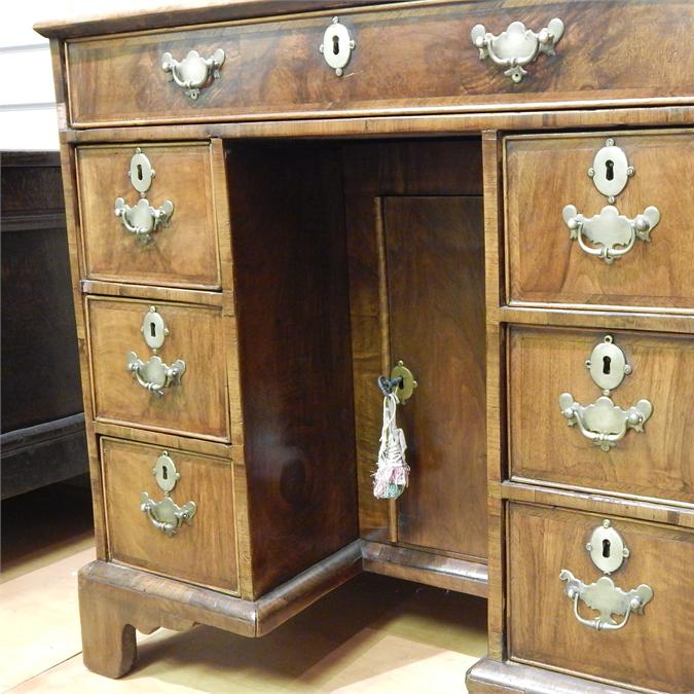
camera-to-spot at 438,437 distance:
5.6 feet
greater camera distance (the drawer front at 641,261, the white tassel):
The white tassel
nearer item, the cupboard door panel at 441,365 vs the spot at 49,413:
The cupboard door panel at 441,365
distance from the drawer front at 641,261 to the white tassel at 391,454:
1.4 feet
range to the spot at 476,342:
5.5 feet
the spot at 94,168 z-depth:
5.3 feet
